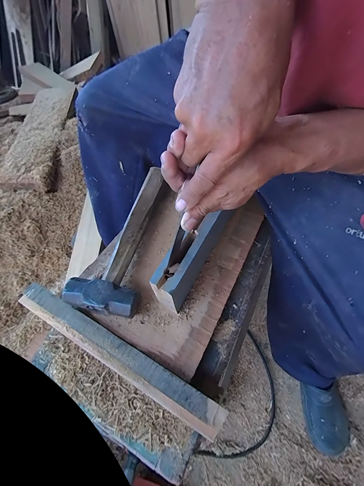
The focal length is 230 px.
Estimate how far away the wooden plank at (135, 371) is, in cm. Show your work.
Edge pixels: (26, 288), (221, 428)
Physical size: about 32.9 cm
Size in the image = sqrt((221 - 26)^2 + (428 - 288)^2) = 240 px
Depth = focal length * physical size / size in the image = 230 * 32.9 / 240 = 31.5 cm
